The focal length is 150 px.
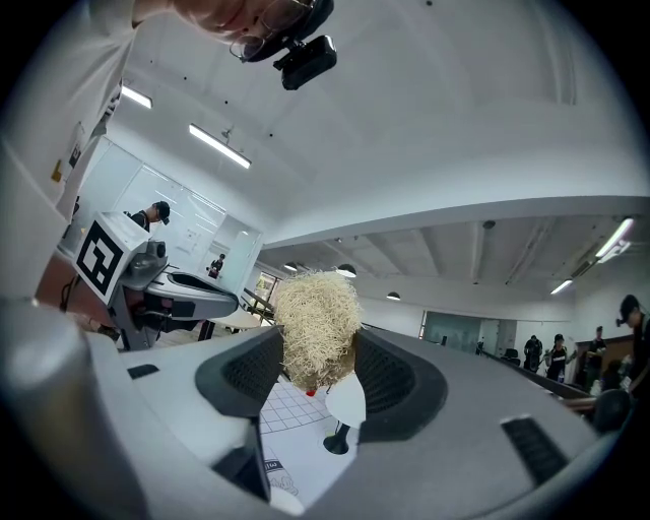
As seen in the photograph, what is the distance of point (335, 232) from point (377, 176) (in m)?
0.87

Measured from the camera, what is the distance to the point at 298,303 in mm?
110

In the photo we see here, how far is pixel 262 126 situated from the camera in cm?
228.8

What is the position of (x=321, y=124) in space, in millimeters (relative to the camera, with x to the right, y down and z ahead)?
(-5, -2164, 2072)

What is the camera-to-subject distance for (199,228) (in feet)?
8.99

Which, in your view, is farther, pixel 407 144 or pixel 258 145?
pixel 258 145

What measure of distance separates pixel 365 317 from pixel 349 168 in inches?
259.24

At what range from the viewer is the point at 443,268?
4630mm

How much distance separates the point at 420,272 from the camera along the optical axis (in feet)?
17.93

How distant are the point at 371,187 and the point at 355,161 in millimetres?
892

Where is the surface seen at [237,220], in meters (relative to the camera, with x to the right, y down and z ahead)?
(-1.984, -0.833, 3.309)

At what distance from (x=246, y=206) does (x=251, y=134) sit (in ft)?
5.28

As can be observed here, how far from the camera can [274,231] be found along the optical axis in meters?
3.61

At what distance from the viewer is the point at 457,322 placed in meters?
4.40

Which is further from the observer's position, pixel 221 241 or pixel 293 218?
pixel 221 241

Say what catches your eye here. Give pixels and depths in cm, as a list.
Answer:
- scrubber (316, 331): 9.6 cm

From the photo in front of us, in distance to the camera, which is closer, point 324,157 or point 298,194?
point 324,157

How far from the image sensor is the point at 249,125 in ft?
7.44
